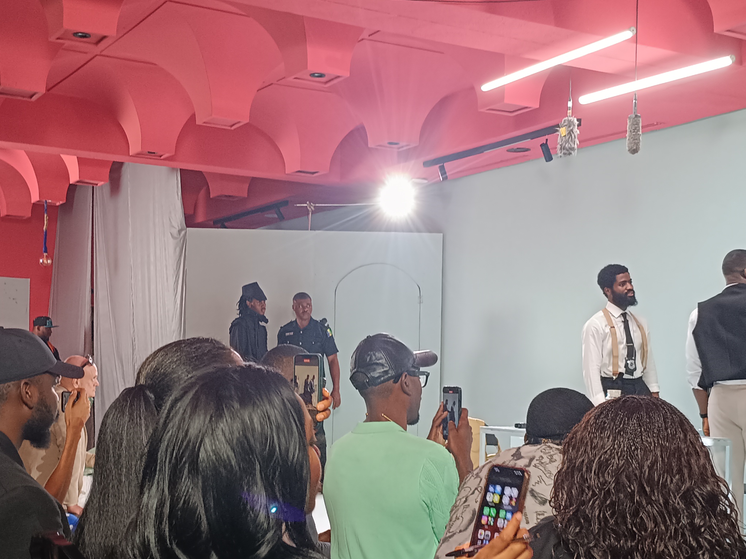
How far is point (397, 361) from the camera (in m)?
2.925
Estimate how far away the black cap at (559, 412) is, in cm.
275.0
